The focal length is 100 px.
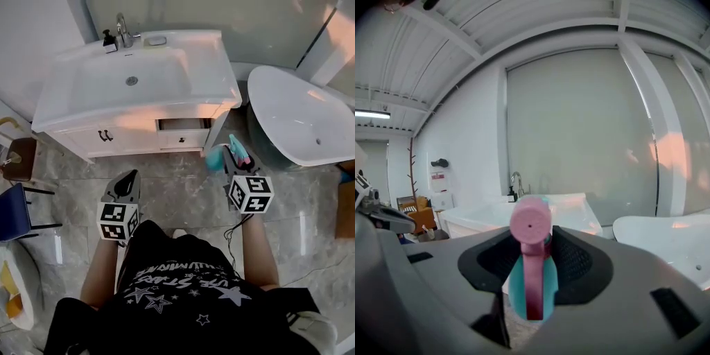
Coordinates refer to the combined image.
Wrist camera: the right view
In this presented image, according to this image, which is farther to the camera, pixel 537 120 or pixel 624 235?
pixel 537 120

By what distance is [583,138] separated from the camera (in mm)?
837

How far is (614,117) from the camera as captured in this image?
70.9cm

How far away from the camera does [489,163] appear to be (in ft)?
3.428

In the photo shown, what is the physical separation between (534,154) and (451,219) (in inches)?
34.19

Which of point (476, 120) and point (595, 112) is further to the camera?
point (476, 120)

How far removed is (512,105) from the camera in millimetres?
1099

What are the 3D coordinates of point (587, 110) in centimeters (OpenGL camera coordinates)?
(50.7, 62.8, -80.0)

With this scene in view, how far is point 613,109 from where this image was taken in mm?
705

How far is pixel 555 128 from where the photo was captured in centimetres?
92.6

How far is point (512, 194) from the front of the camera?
879 mm

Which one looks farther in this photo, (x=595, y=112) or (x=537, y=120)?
(x=537, y=120)

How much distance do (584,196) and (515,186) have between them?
677mm

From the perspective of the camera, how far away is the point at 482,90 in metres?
1.060

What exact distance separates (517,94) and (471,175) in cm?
112.7

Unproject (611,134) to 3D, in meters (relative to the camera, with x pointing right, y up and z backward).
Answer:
(0.693, 0.377, -0.737)

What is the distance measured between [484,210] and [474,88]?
1.623m

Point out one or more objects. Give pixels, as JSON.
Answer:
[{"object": "teal plastic spray bottle", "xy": [533, 274]}]
